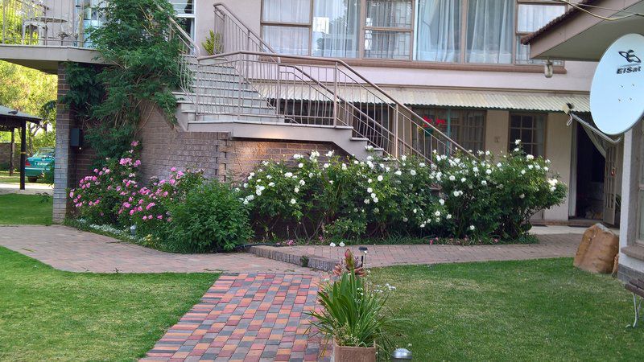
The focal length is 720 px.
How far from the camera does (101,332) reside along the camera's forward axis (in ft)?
19.6

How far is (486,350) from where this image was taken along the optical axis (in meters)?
5.60

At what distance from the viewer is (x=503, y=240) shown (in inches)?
476

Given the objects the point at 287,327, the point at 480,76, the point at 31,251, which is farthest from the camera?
the point at 480,76

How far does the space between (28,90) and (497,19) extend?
25.8 m

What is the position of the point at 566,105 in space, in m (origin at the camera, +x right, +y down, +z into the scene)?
(2.79, -0.86, 8.22)

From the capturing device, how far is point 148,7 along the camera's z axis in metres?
13.5

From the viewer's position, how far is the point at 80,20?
14.4 metres

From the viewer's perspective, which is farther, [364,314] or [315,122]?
[315,122]

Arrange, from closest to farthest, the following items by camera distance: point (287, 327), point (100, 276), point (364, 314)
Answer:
1. point (364, 314)
2. point (287, 327)
3. point (100, 276)

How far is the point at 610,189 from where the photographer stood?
15.8 meters

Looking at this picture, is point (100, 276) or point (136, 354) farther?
point (100, 276)

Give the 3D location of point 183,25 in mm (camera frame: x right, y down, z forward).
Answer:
(-2930, -3287, 15203)

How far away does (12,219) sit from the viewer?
14.9 m

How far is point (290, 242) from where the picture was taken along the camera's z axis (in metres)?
10.9

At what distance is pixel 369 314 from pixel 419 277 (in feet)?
11.4

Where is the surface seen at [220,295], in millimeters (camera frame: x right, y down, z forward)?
(-1055, 1198, 7523)

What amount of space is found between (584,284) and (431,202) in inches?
146

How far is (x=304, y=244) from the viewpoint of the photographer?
11055mm

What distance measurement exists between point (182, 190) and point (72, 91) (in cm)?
435

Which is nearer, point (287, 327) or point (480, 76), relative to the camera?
point (287, 327)

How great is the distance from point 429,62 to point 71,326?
1118cm

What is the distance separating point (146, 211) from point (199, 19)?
549cm
